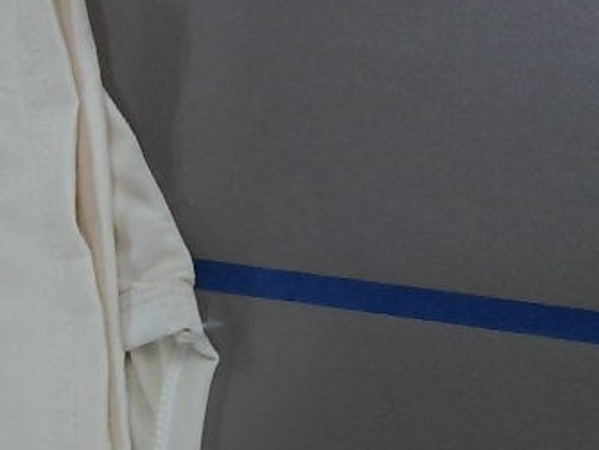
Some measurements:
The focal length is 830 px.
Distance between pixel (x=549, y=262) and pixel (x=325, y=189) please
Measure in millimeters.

75 mm

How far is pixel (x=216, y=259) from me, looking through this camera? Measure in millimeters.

274 mm

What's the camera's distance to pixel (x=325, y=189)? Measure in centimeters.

26.9 cm

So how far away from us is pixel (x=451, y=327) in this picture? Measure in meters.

0.255 m

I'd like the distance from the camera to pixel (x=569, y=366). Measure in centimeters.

24.7 cm

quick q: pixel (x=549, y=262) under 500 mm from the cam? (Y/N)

Y

